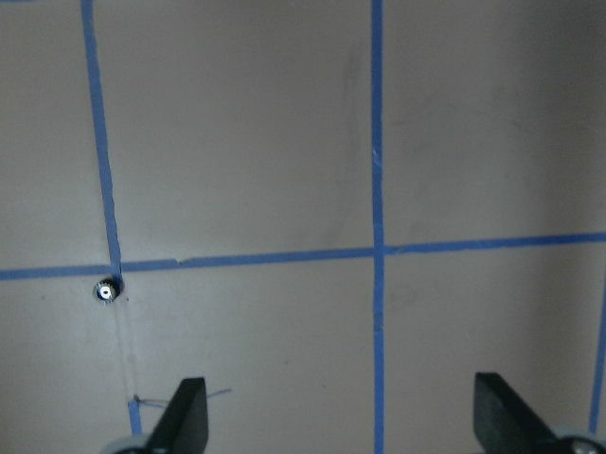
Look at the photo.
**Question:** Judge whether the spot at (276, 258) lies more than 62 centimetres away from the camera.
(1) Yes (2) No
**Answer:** 2

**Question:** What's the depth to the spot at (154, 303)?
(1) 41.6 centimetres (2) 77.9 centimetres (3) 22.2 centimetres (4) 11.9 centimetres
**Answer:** 1

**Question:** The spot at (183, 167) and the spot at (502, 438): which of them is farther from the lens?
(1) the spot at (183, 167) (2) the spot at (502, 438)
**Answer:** 1

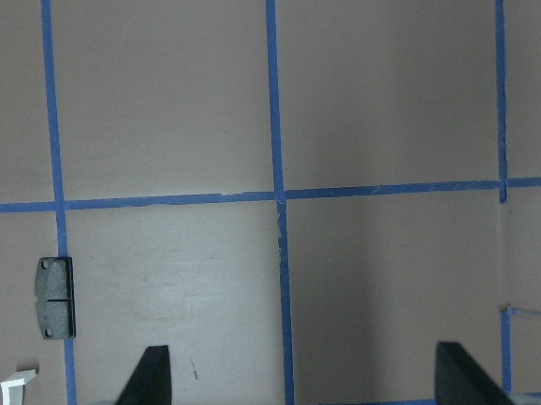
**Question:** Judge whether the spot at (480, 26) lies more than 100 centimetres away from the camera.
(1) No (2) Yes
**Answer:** 1

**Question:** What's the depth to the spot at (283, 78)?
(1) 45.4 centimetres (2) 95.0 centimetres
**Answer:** 1

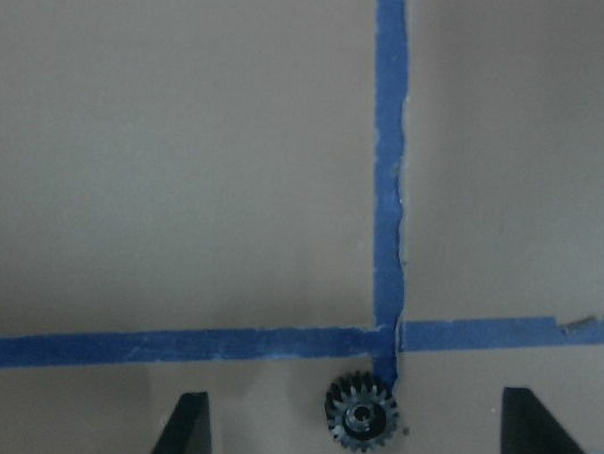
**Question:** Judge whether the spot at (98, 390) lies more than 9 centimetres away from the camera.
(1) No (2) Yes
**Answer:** 2

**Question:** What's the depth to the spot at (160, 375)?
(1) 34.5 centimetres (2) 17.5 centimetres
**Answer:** 2

